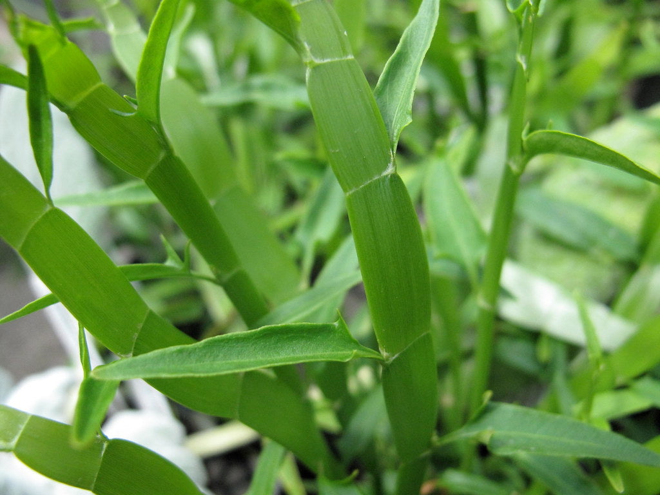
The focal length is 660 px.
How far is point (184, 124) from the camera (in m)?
0.170
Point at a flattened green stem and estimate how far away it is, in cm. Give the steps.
Location: (141, 160)
Edges: (30, 25), (265, 312)
Size in pixels = √((265 - 30)² + (312 - 25)²) = 371 px
Physical size ≈ 6.8 cm
Depth = focal length · physical size / size in pixels = 660 · 6.8 / 371 = 12.1 cm
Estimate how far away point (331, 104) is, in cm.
11.5
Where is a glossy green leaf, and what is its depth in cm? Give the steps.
Location: (243, 352)
Edges: (92, 372), (378, 352)
Size in pixels = √((378 - 92)² + (372 - 352)²) = 287 px
Physical size ≈ 5.0 cm
Depth = focal length · physical size / size in pixels = 660 · 5.0 / 287 = 11.5 cm
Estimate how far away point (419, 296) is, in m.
0.128
